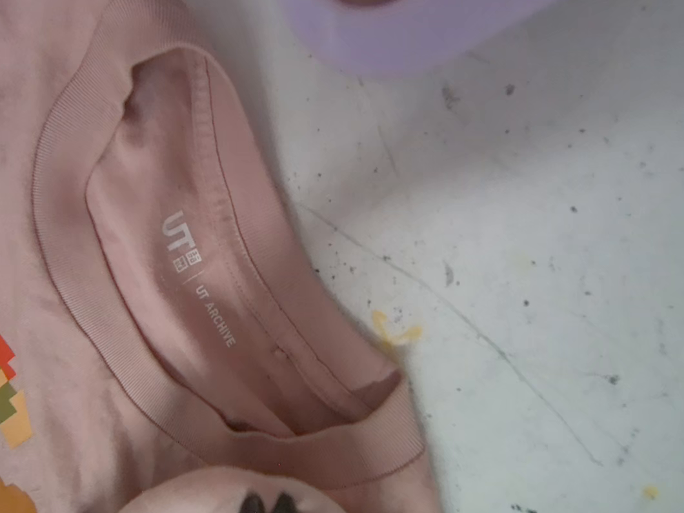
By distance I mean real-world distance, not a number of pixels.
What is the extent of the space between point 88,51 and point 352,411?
161 millimetres

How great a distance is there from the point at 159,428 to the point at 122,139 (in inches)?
4.61

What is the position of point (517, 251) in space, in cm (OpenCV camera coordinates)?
(5.5, -0.1, 15.4)

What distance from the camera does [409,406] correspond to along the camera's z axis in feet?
0.533

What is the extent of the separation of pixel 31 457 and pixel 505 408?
0.220 metres

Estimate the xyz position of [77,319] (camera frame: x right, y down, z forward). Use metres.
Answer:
(-0.118, 0.026, 0.174)

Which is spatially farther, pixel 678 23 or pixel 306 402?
pixel 306 402

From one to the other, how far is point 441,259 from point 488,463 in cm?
7.3

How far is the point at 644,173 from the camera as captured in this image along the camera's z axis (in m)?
0.147

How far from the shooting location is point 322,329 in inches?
6.40

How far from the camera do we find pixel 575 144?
0.147 metres

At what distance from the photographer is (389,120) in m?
0.151

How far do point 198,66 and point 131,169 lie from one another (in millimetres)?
45

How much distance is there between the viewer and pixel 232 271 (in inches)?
6.52

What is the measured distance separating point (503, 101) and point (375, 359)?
89 millimetres

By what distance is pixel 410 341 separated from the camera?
0.536 ft

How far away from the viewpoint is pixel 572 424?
0.162 m

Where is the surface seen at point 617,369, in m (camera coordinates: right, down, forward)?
(0.087, 0.035, 0.157)

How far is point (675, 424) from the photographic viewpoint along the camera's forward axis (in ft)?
0.518
